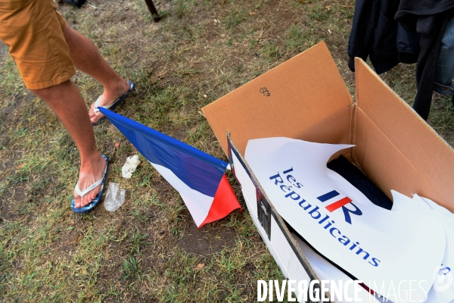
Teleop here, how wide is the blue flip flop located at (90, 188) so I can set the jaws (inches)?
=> Approximately 4 in.
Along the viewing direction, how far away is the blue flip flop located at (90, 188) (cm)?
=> Approximately 181 cm.
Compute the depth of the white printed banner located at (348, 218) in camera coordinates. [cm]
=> Approximately 132 cm.
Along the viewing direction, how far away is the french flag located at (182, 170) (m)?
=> Approximately 1.45 m.
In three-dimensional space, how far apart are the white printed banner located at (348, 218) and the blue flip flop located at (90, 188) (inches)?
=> Approximately 39 in.
